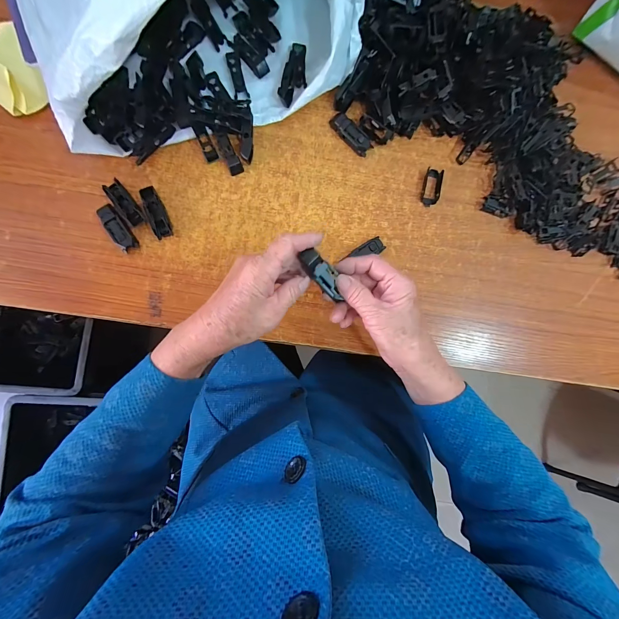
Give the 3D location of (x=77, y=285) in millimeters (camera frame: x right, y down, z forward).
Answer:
(-294, -31, 361)

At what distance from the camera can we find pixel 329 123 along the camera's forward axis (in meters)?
0.387

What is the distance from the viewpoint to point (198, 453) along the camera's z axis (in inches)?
16.28

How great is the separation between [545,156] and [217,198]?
43.4 cm

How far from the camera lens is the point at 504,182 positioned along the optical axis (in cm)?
38.3

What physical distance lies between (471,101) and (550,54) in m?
0.119

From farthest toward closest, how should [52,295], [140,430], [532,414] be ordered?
[532,414], [52,295], [140,430]

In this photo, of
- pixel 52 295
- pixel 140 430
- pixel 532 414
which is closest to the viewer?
pixel 140 430

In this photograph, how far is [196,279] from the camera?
372mm

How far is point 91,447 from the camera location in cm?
24.2

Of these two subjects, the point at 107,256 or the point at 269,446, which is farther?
the point at 107,256

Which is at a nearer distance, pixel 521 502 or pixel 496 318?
pixel 521 502

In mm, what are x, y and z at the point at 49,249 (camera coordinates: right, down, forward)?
(-332, -76, 363)

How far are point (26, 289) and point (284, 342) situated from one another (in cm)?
32.6

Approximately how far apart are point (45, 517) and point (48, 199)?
359mm

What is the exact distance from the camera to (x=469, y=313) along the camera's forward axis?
1.272 ft

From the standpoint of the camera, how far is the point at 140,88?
0.340m

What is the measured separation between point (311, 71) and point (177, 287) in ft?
1.110

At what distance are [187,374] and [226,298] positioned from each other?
80mm

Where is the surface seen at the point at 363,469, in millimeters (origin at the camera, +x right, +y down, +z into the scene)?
(50, 147, 263)

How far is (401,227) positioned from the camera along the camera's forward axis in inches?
15.30

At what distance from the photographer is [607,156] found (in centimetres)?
40.2
